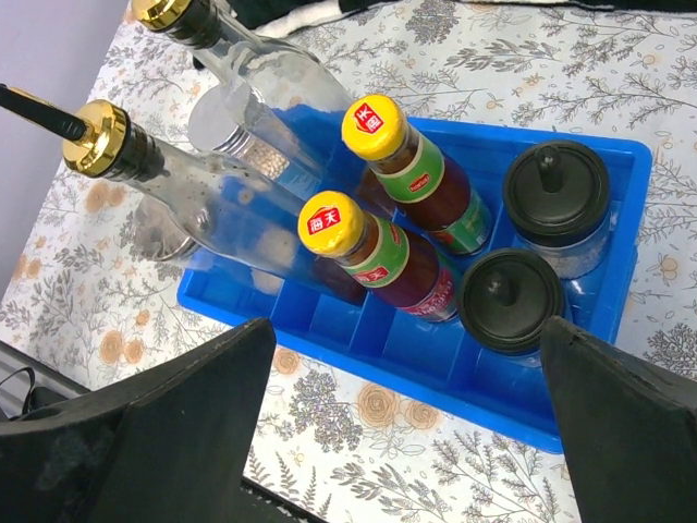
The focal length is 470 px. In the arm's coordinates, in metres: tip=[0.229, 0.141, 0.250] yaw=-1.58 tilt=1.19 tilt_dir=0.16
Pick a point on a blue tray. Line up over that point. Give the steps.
Blue tray: at (417, 356)
Going straight down, the gripper lands at: (503, 361)
Offset right in the image ≈ -0.093 m
Offset up in the image ≈ 0.014 m
Image right, in the arm's axes = (cos(yaw), sin(yaw)) = (cos(-1.58), sin(-1.58)) = (-0.009, -1.000)
Image up, in the arm's axes = (-sin(yaw), cos(yaw)) = (1.000, -0.009)
Move = offset right * image right + offset up * image up = -0.093 * (-0.009, -1.000) + 0.014 * (1.000, -0.009) = (0.015, 0.093) m
Target = tip + move = (0.229, 0.141) + (0.015, 0.093) = (0.244, 0.234) m
Length of the move = sqrt(0.015^2 + 0.093^2) = 0.094 m
Lined up before the move (within 0.02 m)? 0.094 >= 0.02, so no
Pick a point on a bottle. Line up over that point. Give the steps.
Bottle: at (424, 179)
Going straight down, the gripper lands at: (503, 361)
Offset right in the image ≈ -0.031 m
Offset up in the image ≈ 0.102 m
Image right, in the arm's axes = (cos(yaw), sin(yaw)) = (cos(-1.58), sin(-1.58)) = (-0.009, -1.000)
Image up, in the arm's axes = (-sin(yaw), cos(yaw)) = (1.000, -0.009)
Move = offset right * image right + offset up * image up = -0.031 * (-0.009, -1.000) + 0.102 * (1.000, -0.009) = (0.102, 0.030) m
Target = tip + move = (0.229, 0.141) + (0.102, 0.030) = (0.331, 0.171) m
Length of the move = sqrt(0.102^2 + 0.030^2) = 0.106 m
Lined up before the move (within 0.02 m)? 0.106 >= 0.02, so no
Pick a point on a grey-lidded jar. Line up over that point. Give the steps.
Grey-lidded jar: at (554, 184)
Going straight down, the gripper lands at: (503, 361)
Offset right in the image ≈ 0.040 m
Offset up in the image ≈ 0.093 m
Image right, in the arm's axes = (cos(yaw), sin(yaw)) = (cos(-1.58), sin(-1.58)) = (-0.009, -1.000)
Image up, in the arm's axes = (-sin(yaw), cos(yaw)) = (1.000, -0.009)
Move = offset right * image right + offset up * image up = 0.040 * (-0.009, -1.000) + 0.093 * (1.000, -0.009) = (0.093, -0.041) m
Target = tip + move = (0.229, 0.141) + (0.093, -0.041) = (0.322, 0.100) m
Length of the move = sqrt(0.093^2 + (-0.041)^2) = 0.102 m
Lined up before the move (within 0.02 m)? 0.102 >= 0.02, so no
